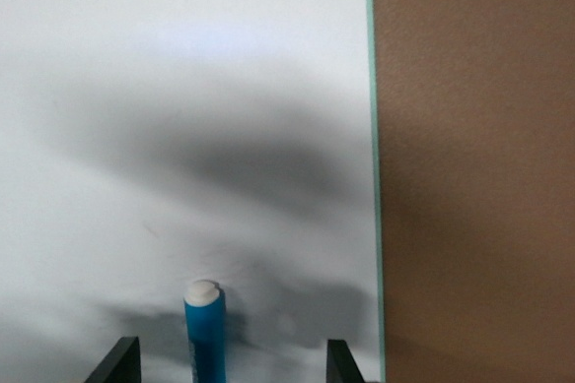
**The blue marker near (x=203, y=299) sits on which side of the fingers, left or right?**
left

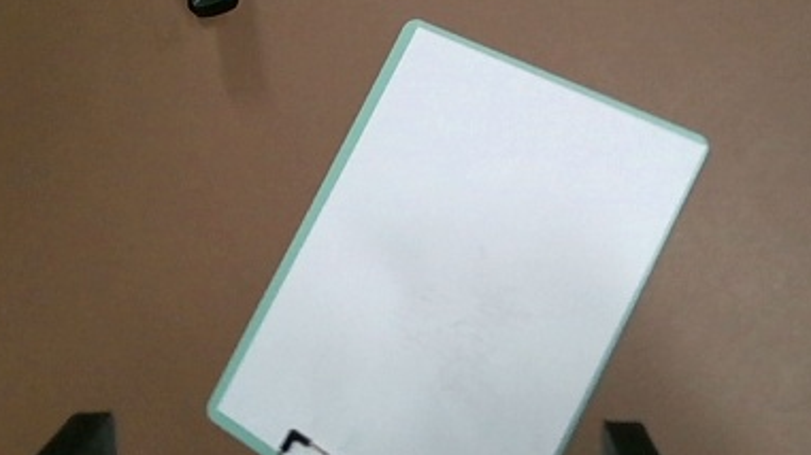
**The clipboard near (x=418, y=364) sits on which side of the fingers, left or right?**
right

